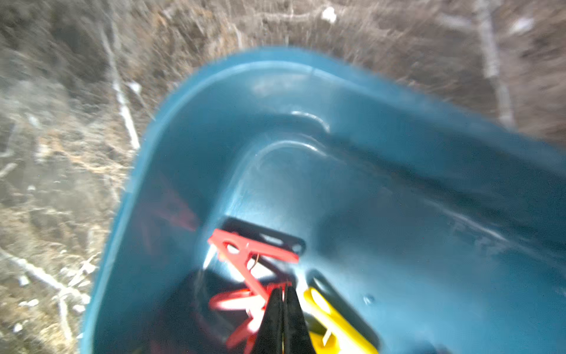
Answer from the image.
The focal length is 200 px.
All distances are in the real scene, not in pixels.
Input: Measure how far the spot at pixel (232, 215) and the spot at pixel (299, 271) are from each other.
Output: 5.4 cm
Input: Measure how far the spot at pixel (383, 214) and the spot at pixel (146, 289) are from each other.
Output: 13.1 cm
Input: Measure how far the spot at pixel (316, 324) and the spot at pixel (291, 305) are from each other.
Output: 6.2 cm
Input: Does the camera see the spot at pixel (146, 289) from a shorter distance than the spot at pixel (299, 271)? Write 1 for yes and 0 for no.
Output: 1
Input: How far away does the spot at pixel (232, 215) sit from the point where this was shot?
Output: 13.1 cm
